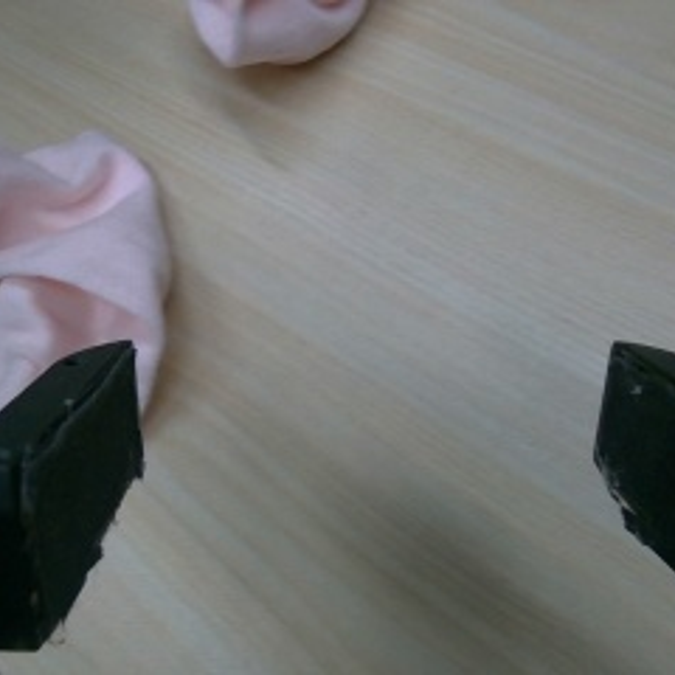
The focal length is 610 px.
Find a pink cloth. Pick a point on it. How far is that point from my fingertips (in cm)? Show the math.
Where the fingertips would meet: pixel (365, 372), depth: about 11.2 cm
Pink cloth: pixel (257, 32), depth: about 17.1 cm
Forward = object depth - fingertip depth = 17.1 - 11.2 = 5.9 cm
Right of the fingertips: about -2.6 cm
Down from the fingertips: about -9.2 cm
Straight-line distance = sqrt(forward^2 + right^2 + down^2) = sqrt(5.9^2 + (-2.6)^2 + (-9.2)^2) = 11.2 cm
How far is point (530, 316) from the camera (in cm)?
15.6
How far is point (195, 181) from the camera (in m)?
0.189
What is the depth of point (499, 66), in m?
0.188
